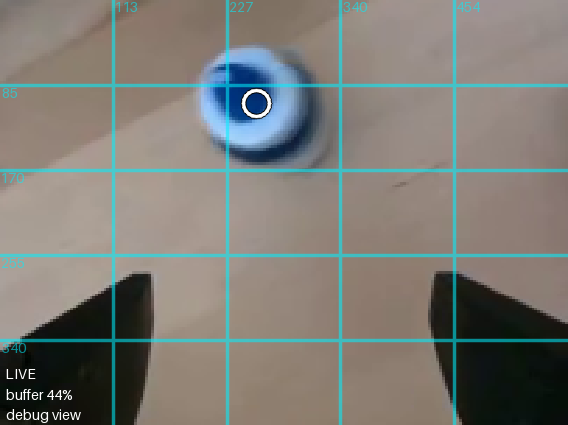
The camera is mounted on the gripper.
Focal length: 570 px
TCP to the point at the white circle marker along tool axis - 2 in
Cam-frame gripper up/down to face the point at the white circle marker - up
